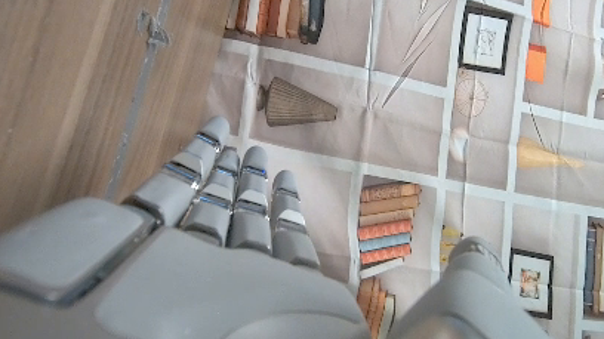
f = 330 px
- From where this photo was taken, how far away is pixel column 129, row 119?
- 25.6 centimeters
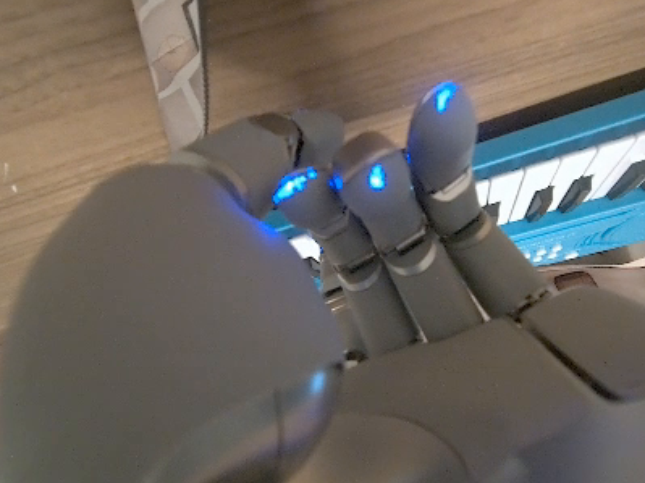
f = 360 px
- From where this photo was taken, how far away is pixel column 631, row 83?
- 16.7 centimeters
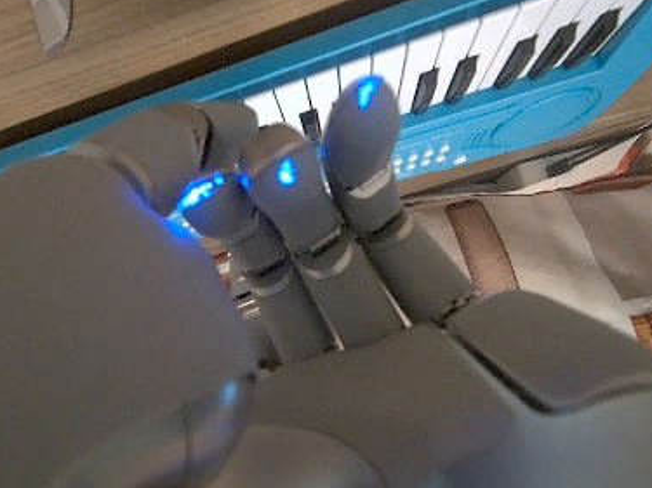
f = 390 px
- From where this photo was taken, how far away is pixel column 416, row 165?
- 31.2 centimeters
